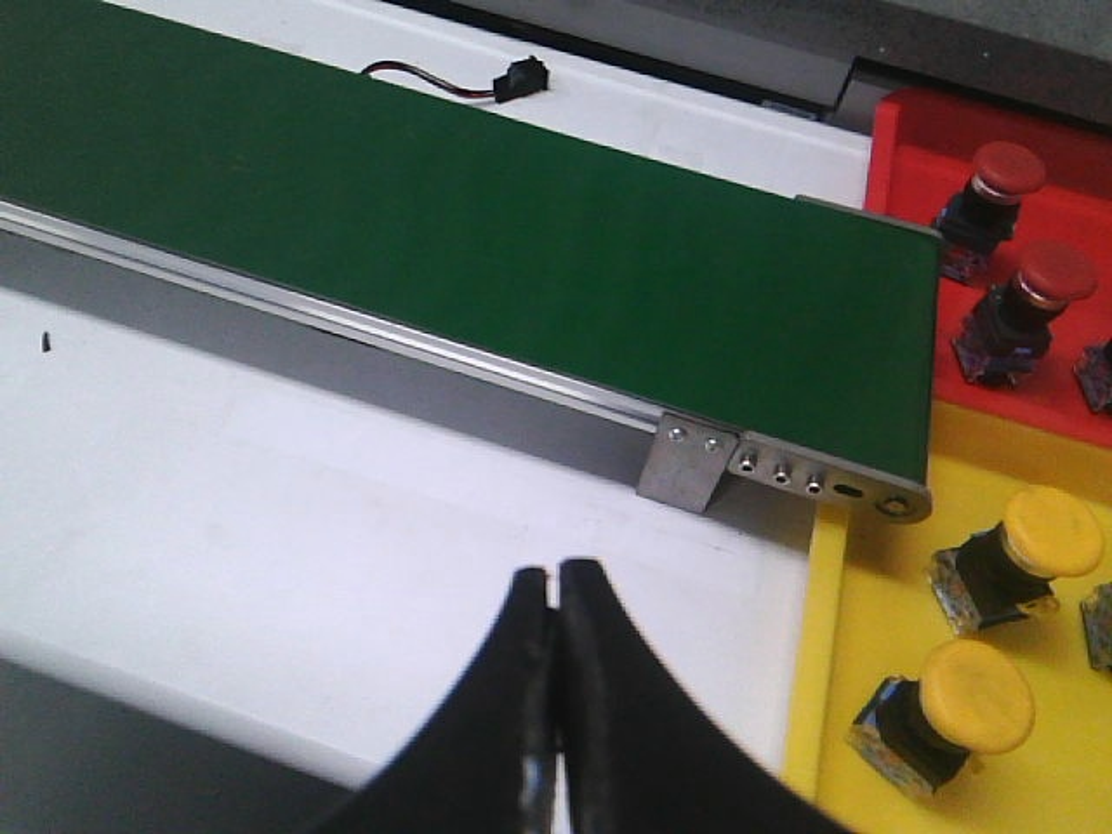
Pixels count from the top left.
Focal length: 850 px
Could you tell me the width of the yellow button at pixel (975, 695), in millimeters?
roughly 37 mm
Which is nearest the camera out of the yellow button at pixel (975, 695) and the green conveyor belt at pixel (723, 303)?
The yellow button, it seems.
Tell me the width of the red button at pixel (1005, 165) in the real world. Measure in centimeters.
The red button at pixel (1005, 165): about 3.6 cm.
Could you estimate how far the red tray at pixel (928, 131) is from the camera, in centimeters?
56.8 cm or so.
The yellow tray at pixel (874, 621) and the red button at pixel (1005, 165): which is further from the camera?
I'd go with the red button.
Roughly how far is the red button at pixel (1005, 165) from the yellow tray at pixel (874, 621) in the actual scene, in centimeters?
Estimated: 25.0 cm.
